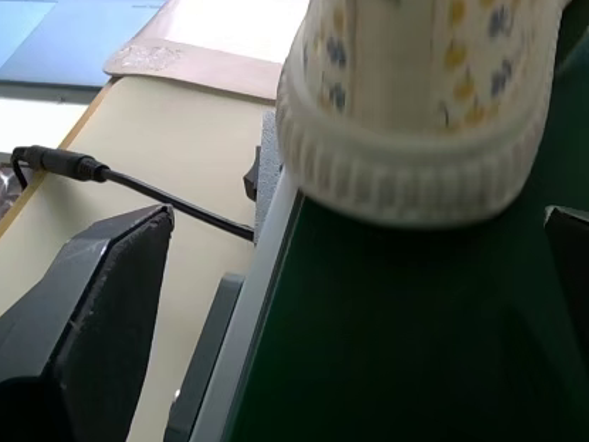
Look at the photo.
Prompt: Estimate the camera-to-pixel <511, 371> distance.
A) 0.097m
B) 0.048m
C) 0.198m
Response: A

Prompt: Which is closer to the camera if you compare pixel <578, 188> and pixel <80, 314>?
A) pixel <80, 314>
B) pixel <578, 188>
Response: A

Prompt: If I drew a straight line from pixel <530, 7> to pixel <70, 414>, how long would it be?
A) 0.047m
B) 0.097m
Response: B

